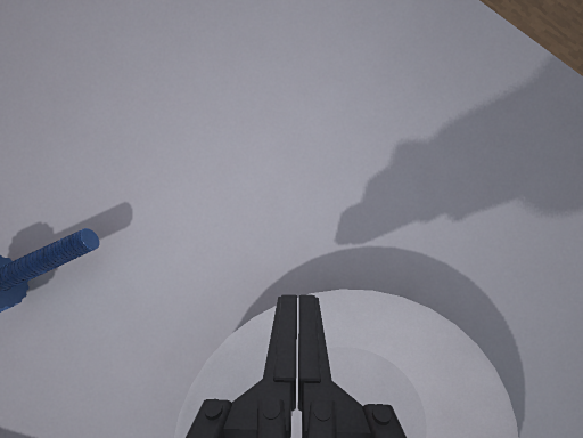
**The bolt at x=41, y=265 — depth? A rough figure will do. Write numbers in words.**
one hundred thirty-seven millimetres

**Is the spot at pixel x=408, y=82 out past 250 millimetres from the camera? True or false?**
false

**I'd like to know the distance between the bolt at x=41, y=265 and the spot at pixel x=366, y=160. A rough figure will do. Write numbers in words.**
one hundred seventy-two millimetres

**Depth reading at the spot at pixel x=76, y=84? A rough figure will do. Write numbers in words.**
one hundred fifty-four millimetres

**What's the distance from my viewpoint to the spot at pixel x=269, y=305? A rough figure will do. Write numbers in words.**
one hundred sixty millimetres

**What's the camera's distance to the spot at pixel x=559, y=55? A rough figure will do. Write numbers in words.**
one thousand sixty-three millimetres

**Estimate the distance between the camera and the spot at pixel x=366, y=160. A rough figure will do. Write numbers in words.**
one hundred fifty-nine millimetres

**Can you measure the spot at pixel x=559, y=55 to the spot at pixel x=574, y=362? A rough figure will do. Write numbers in words.**
one thousand four hundred seven millimetres

